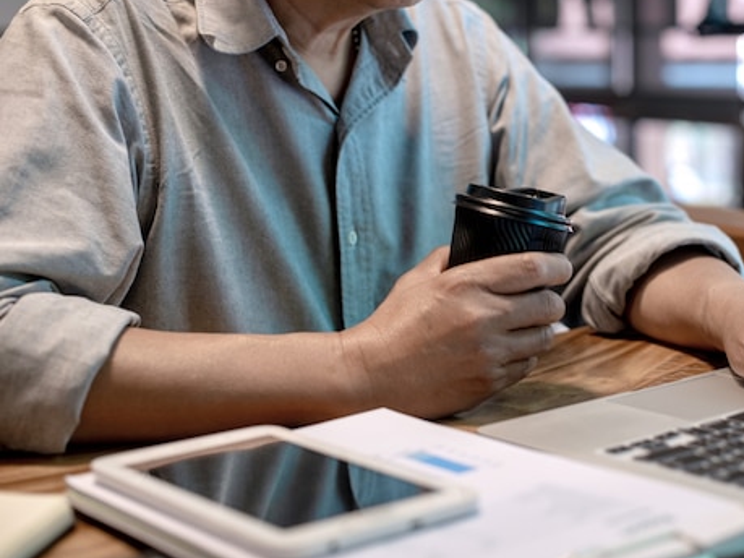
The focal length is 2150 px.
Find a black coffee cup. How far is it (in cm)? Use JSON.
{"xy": [506, 223], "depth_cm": 156.7}
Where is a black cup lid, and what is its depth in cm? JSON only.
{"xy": [521, 198], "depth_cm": 155.8}
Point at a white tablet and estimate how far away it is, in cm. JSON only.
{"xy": [281, 492], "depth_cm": 128.6}
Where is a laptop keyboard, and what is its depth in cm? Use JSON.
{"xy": [723, 445], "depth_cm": 141.6}
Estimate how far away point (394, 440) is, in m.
1.42
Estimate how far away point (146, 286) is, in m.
1.79
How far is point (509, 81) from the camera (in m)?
2.10
